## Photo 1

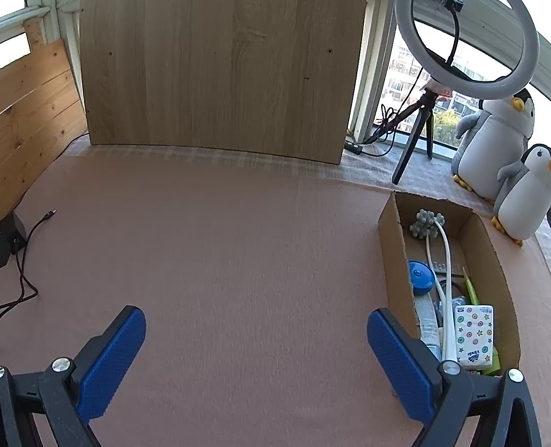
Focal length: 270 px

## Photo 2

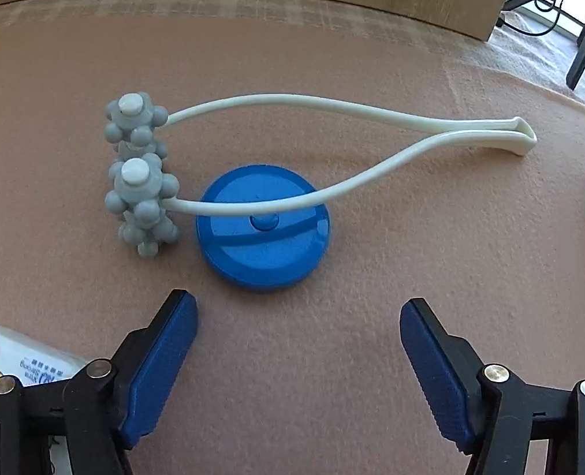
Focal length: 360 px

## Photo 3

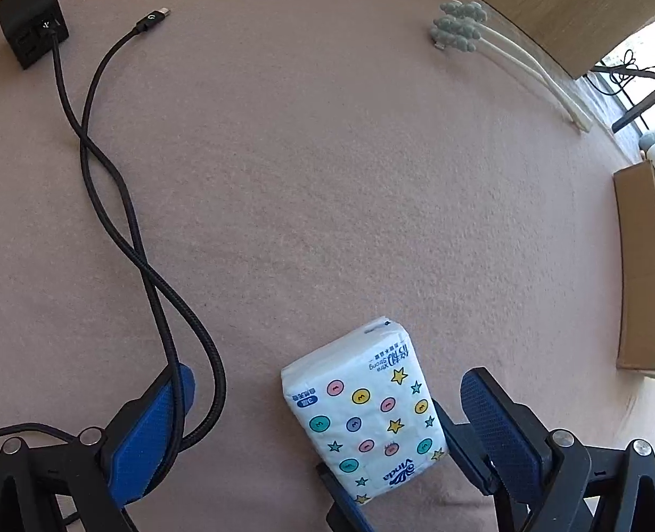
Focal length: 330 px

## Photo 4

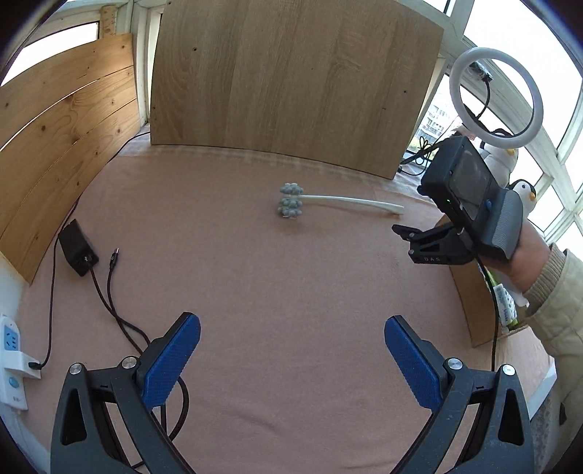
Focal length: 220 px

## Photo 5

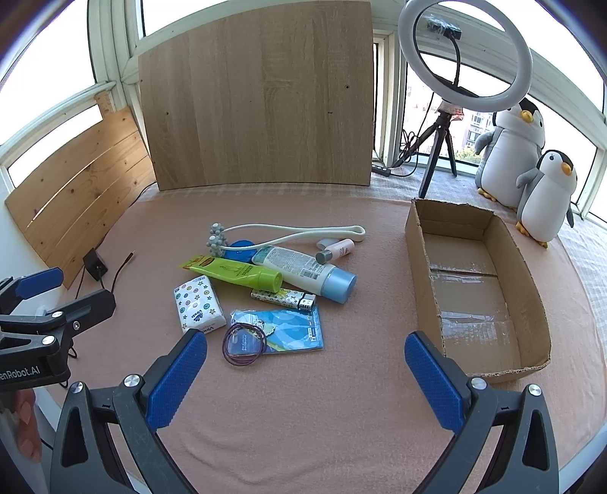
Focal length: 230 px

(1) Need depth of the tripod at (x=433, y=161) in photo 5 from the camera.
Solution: 39.6 cm
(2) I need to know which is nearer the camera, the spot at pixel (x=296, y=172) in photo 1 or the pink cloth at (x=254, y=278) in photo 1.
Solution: the pink cloth at (x=254, y=278) in photo 1
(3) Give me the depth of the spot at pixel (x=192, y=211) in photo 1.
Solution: 37.5 cm
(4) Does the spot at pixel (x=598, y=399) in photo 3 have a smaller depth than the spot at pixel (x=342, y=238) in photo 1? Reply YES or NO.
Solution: YES
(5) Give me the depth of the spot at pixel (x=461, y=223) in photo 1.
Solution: 36.4 cm
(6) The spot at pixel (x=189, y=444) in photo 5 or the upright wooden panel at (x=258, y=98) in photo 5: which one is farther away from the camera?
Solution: the upright wooden panel at (x=258, y=98) in photo 5
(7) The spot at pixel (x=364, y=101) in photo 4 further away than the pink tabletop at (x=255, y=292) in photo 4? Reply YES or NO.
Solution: YES
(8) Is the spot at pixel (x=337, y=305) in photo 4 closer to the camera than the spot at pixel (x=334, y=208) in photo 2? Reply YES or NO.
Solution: NO
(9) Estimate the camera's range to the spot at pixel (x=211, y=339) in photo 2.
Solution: 12.0 cm
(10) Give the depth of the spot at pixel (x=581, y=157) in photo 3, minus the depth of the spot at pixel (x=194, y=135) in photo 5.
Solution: -20.4 cm
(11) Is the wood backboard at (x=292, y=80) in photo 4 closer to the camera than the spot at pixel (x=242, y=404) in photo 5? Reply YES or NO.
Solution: NO
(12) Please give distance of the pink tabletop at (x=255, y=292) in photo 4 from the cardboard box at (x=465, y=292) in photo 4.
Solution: 33.6 cm
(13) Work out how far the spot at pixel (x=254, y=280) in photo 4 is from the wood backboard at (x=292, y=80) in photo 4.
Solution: 35.0 cm
